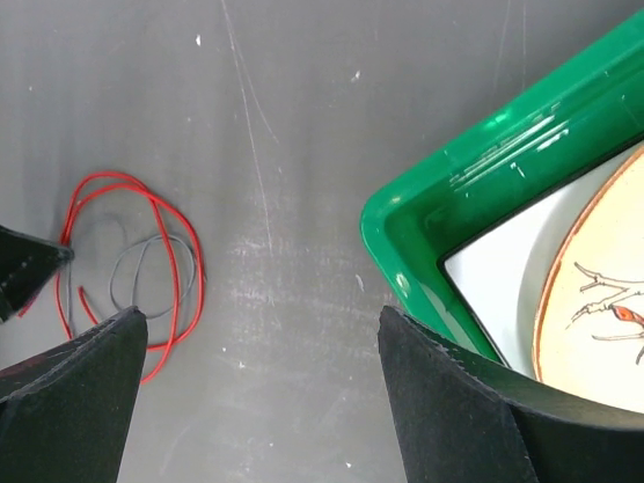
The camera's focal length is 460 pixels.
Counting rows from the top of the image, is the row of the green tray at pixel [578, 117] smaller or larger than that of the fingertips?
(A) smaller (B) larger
(A) smaller

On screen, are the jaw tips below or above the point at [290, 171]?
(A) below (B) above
(A) below

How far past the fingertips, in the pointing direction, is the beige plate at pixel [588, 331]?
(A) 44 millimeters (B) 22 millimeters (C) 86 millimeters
(B) 22 millimeters

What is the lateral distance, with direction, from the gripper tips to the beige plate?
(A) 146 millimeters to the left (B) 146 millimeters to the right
(B) 146 millimeters to the right

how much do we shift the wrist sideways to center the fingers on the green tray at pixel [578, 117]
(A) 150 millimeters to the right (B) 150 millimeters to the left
(A) 150 millimeters to the right

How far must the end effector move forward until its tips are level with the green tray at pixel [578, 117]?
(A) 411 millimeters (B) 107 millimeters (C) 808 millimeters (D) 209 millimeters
(B) 107 millimeters

